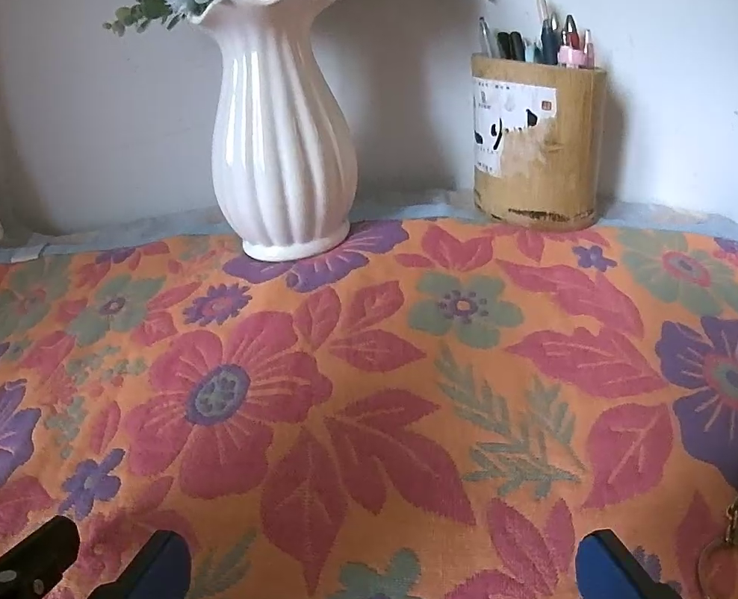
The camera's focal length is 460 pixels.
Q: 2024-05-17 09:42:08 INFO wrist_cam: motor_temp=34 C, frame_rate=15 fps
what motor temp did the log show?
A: The log shows a motor temp of 34 C.
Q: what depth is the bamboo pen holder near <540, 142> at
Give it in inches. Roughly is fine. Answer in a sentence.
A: The bamboo pen holder near <540, 142> lies at roughly 11 inches from the camera.
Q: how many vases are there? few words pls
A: Just one vase.
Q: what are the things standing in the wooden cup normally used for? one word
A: Writing
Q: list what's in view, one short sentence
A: A white ribbed vase with some greenery, a wooden cup of pens, a floral cloth, and part of a metal ring at the right edge.
